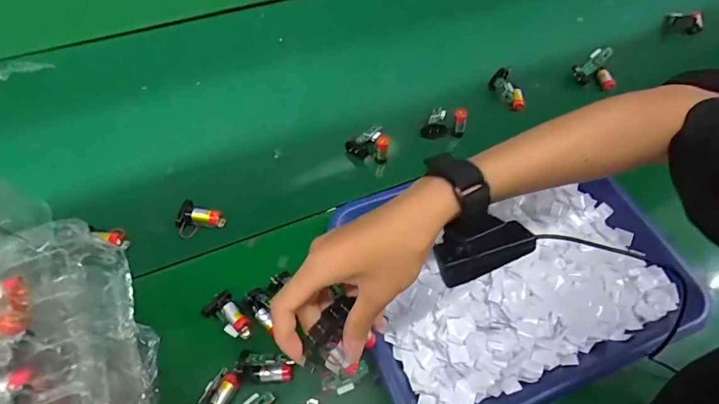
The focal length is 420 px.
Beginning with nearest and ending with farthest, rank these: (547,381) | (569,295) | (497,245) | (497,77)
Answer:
(497,245), (547,381), (569,295), (497,77)

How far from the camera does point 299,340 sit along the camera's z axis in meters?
0.303

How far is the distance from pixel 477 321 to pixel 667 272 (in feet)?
0.702

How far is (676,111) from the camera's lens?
1.042 feet

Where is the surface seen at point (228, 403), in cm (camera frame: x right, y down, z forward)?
(-11.8, 18.2, 37.8)

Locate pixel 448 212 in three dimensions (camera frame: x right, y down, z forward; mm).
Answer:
(61, 7, 288)

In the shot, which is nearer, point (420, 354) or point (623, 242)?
point (420, 354)

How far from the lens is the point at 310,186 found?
1.209m

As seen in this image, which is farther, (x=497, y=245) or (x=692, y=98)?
(x=692, y=98)

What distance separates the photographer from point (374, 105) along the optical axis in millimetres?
1228

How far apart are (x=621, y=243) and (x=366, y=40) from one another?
2.471ft

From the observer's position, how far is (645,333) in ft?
1.323

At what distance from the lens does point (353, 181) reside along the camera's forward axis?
3.895ft

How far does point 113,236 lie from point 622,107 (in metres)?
0.509

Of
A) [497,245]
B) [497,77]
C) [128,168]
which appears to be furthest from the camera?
[128,168]

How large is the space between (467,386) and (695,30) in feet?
2.440

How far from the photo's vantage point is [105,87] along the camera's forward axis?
62.4 cm

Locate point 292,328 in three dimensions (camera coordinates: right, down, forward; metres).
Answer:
(-0.047, 0.089, 0.296)

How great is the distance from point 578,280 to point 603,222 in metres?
0.102

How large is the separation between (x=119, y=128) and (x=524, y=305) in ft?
2.084

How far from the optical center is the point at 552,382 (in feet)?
1.247

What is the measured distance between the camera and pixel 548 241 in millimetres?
455

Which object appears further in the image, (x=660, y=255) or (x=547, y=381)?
(x=660, y=255)
